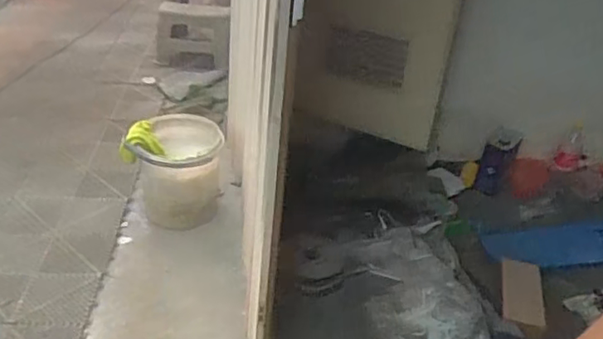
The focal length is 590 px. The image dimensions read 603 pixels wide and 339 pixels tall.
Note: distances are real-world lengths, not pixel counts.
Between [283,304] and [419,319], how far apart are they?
0.414 m

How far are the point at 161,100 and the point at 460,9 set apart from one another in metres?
1.503

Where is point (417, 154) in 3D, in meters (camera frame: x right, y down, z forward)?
(0.480, -0.061, 2.414)

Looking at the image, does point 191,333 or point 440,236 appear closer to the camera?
point 191,333

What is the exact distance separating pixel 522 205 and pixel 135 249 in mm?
1472

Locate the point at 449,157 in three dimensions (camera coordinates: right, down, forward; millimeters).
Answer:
(640, -50, 2527)

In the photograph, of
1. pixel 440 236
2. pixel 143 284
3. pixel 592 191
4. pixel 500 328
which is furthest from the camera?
pixel 592 191

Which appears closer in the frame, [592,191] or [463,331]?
[463,331]

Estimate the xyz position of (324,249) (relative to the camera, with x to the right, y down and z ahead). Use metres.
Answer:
(0.078, 0.267, 1.949)

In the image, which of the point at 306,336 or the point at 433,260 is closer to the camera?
the point at 306,336

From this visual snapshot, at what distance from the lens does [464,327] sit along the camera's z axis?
1.731m

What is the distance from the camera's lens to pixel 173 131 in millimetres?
2064

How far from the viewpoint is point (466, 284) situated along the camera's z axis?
6.033 feet

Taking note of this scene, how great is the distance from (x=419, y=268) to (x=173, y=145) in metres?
0.908

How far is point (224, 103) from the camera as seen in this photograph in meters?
2.684

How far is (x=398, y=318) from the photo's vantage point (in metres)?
1.775

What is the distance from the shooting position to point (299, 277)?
1.835 meters

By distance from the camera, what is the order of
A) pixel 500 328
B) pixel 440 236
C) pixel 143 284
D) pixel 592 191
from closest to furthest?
pixel 500 328 → pixel 143 284 → pixel 440 236 → pixel 592 191

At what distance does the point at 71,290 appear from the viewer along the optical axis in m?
1.776

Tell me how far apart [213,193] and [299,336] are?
643 mm

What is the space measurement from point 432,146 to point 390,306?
88.2 cm

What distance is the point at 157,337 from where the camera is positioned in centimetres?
170.0

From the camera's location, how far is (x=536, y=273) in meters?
2.023
